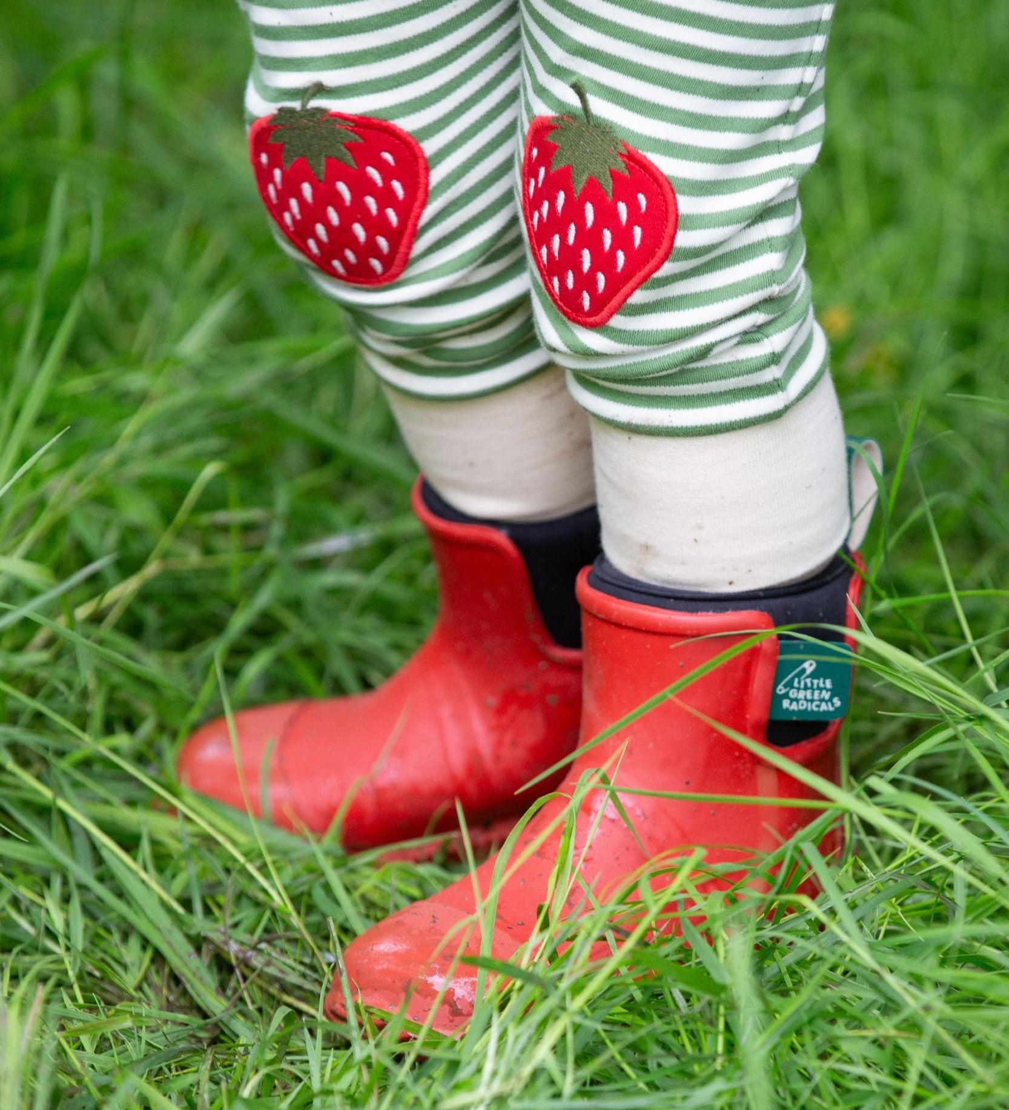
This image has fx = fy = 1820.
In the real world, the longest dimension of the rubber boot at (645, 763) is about 7.9 in.
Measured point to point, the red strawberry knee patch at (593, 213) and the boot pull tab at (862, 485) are 5.7 in apart.
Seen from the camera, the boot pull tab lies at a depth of 22.5 in.
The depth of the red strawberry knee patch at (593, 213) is 18.9 in.
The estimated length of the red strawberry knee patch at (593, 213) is 2.4 in.
